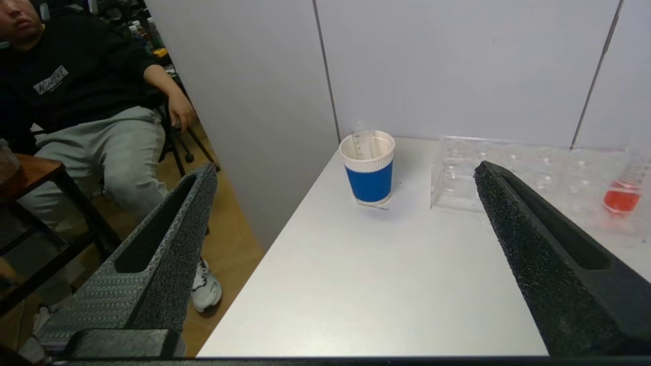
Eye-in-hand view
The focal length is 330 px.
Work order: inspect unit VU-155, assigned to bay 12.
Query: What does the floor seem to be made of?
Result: Wood or a wood-look material
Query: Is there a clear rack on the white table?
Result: Yes, a clear plastic rack is on the table near the back wall.
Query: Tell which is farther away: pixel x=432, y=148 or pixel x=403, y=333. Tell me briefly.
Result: That's pixel x=432, y=148.
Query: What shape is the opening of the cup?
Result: Round
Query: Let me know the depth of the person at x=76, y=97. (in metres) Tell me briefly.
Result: The camera is 1.327 m from the person at x=76, y=97.
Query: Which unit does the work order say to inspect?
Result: VU-155
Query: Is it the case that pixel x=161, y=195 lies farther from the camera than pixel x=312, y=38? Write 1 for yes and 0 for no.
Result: 1
